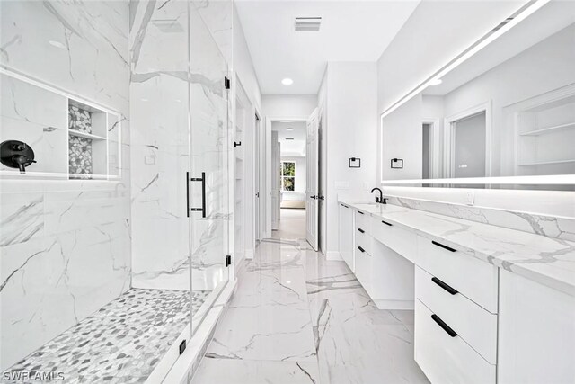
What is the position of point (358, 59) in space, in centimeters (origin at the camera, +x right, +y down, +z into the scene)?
(94, -177, 343)

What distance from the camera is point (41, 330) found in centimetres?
154

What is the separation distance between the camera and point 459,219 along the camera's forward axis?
5.72ft

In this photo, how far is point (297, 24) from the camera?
2664 millimetres

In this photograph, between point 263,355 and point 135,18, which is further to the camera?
point 135,18

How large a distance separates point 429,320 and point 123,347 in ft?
5.78

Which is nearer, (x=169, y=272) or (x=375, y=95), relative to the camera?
(x=169, y=272)

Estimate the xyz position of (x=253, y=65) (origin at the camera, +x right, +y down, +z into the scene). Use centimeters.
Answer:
(-48, -180, 364)

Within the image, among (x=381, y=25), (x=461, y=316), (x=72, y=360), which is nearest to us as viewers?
(x=461, y=316)

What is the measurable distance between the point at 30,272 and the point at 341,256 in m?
2.98

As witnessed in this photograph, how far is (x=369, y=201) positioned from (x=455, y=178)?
1638 mm

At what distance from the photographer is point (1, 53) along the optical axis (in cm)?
137

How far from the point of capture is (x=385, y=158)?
3.09 m

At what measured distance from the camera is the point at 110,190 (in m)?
2.16

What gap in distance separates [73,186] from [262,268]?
6.74ft

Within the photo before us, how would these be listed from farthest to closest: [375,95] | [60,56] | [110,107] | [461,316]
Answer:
[375,95] > [110,107] > [60,56] > [461,316]

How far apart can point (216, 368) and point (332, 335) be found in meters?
0.78

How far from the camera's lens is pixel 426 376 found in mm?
1324

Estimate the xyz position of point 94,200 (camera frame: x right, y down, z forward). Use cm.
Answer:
(-153, 7, 204)

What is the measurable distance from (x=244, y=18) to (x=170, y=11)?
833mm

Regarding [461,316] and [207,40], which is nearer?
[461,316]

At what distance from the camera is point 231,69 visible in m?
2.37

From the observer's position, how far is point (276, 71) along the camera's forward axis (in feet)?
12.5
